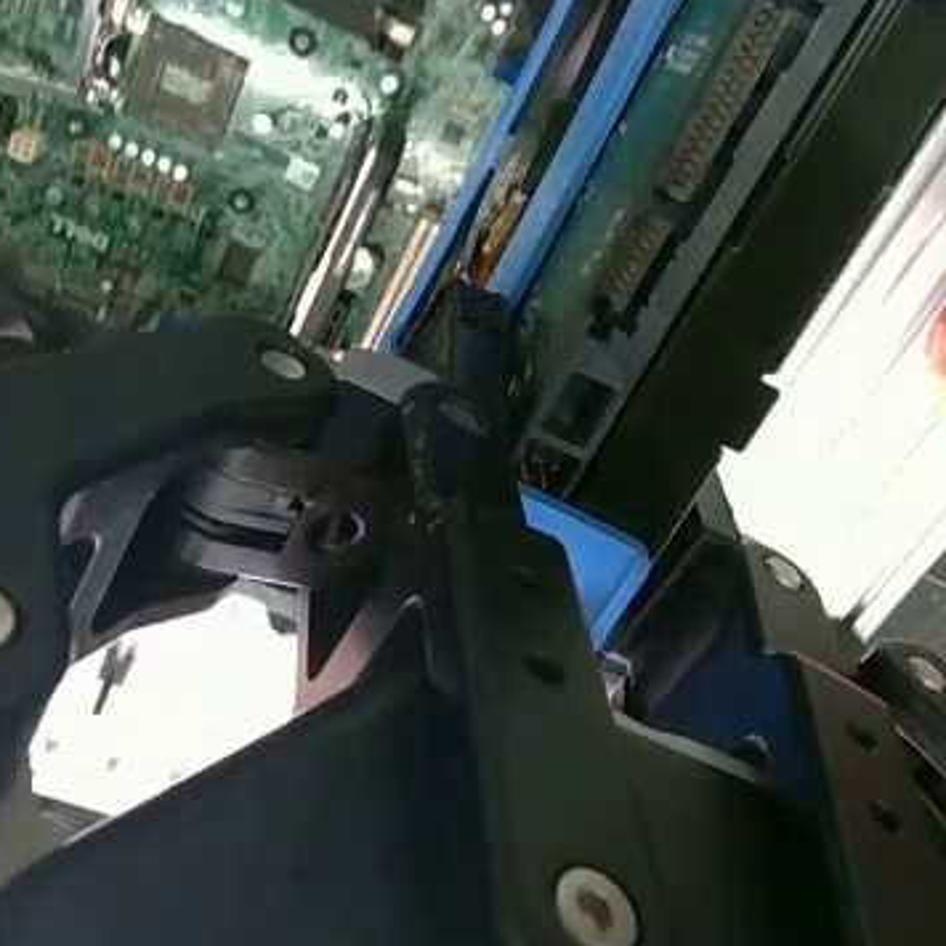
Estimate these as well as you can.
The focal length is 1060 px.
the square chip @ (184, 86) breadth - 4.2 cm
